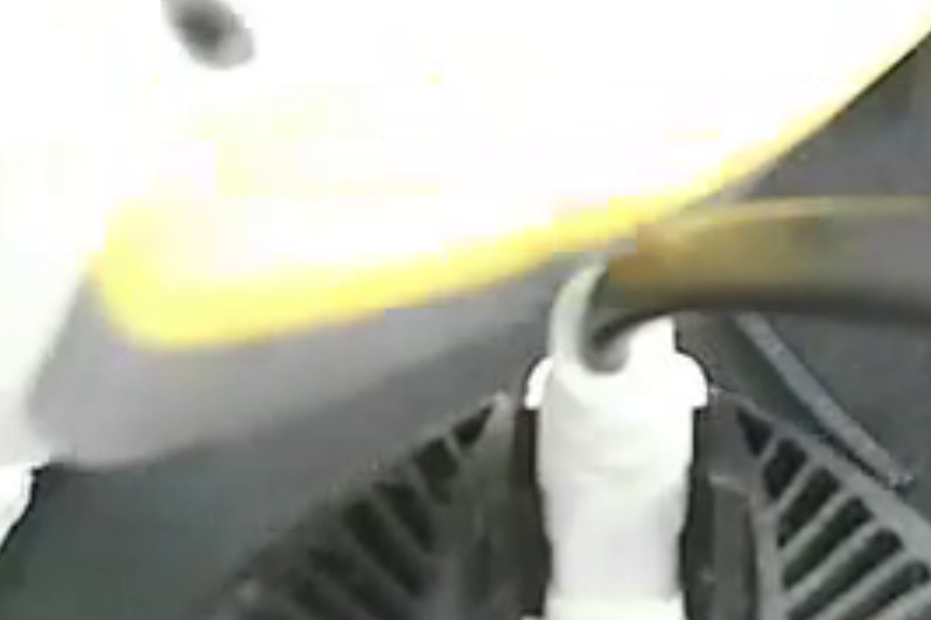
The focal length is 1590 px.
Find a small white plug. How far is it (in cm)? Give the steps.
Location: (617, 425)
Endpoints: (538, 464), (692, 468)
Span in the image = sqrt((692 - 538)^2 + (468 - 464)^2) = 154 px
Physical span: about 1.2 cm
Distance = focal length * physical span / span in the image = 1590 * 1.2 / 154 = 12.4 cm
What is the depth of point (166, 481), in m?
0.251
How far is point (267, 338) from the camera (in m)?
0.078
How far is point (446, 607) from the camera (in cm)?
10.6
